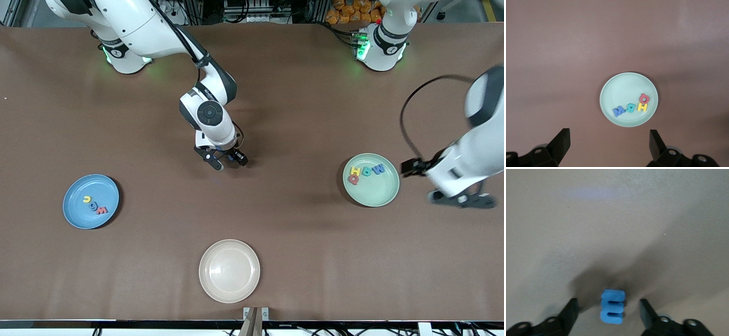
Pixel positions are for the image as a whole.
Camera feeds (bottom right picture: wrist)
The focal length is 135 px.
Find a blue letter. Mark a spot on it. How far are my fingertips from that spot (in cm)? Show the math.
Where the fingertips would meet: at (609, 301), depth ~ 16.4 cm
Blue letter: at (612, 306), depth ~ 13.8 cm
Ahead = object depth - fingertip depth = 13.8 - 16.4 = -2.6 cm
Right of the fingertips ~ 0.5 cm
Down from the fingertips ~ -0.5 cm
Straight-line distance = sqrt(ahead**2 + right**2 + down**2) = sqrt((-2.6)**2 + 0.5**2 + (-0.5)**2) = 2.7 cm
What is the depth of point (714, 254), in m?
0.132
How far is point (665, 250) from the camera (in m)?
0.133
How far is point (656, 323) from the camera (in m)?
0.102
